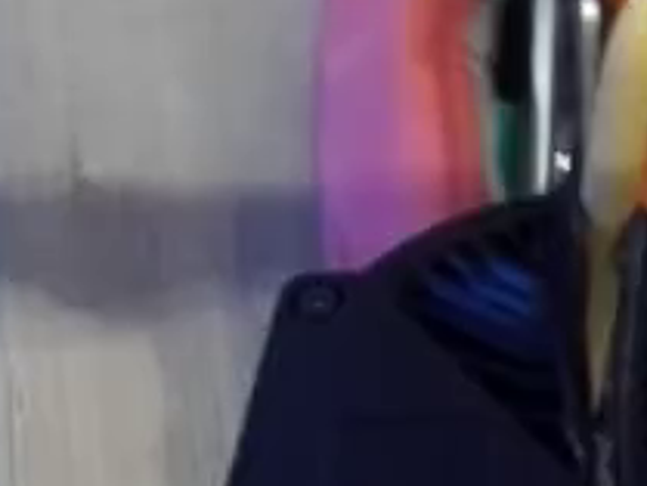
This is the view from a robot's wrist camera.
Prompt: Which one's nearer, pixel (x=301, y=4) or the thin tan pen located at (x=626, y=97)?
Response: the thin tan pen located at (x=626, y=97)

Prompt: Which one's nearer, pixel (x=314, y=85) or pixel (x=472, y=478)?
Response: pixel (x=472, y=478)

Prompt: Estimate depth: pixel (x=32, y=338). No need to be exact. Write numbers in words.
Response: three hundred nine millimetres

Prompt: Between pixel (x=301, y=4) and the thin tan pen located at (x=626, y=97), how far is it? No need to be exact. Write numbers in words.
Response: one hundred forty-two millimetres

